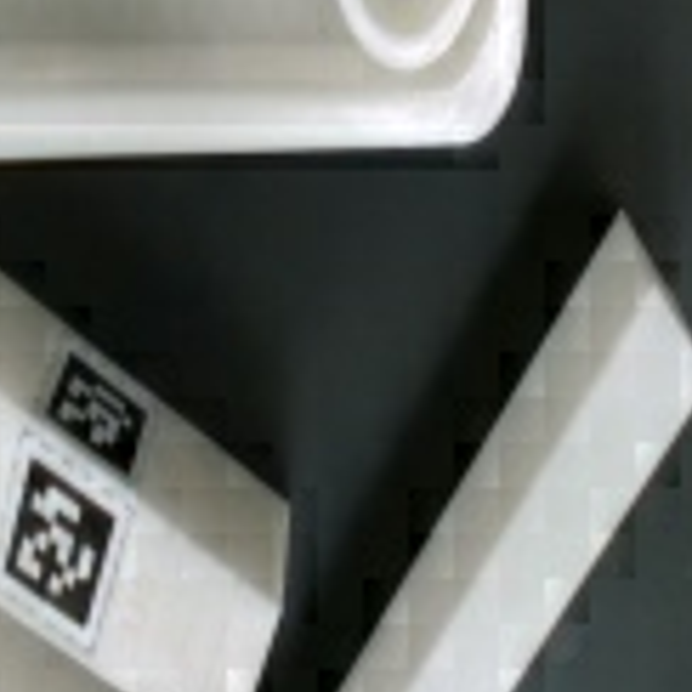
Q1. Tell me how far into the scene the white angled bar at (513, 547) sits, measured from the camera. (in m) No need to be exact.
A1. 0.21 m

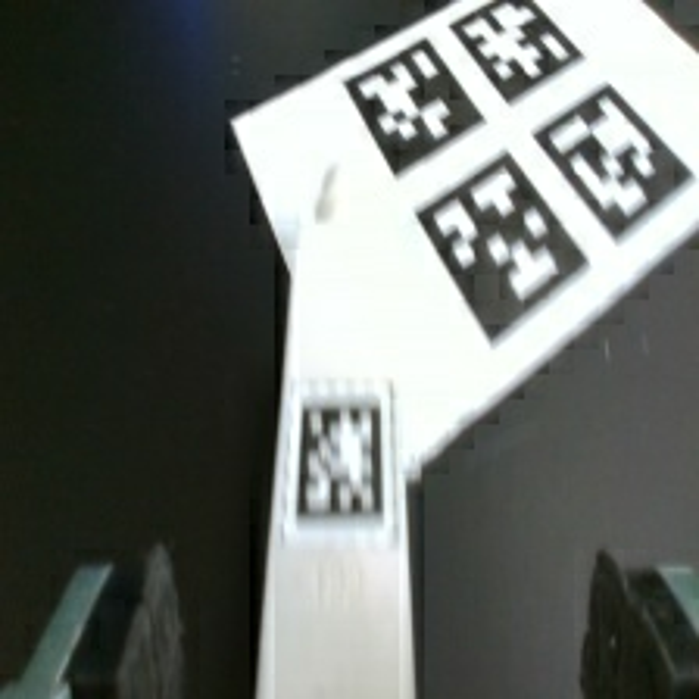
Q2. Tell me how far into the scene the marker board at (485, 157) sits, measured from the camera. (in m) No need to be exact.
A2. 0.21 m

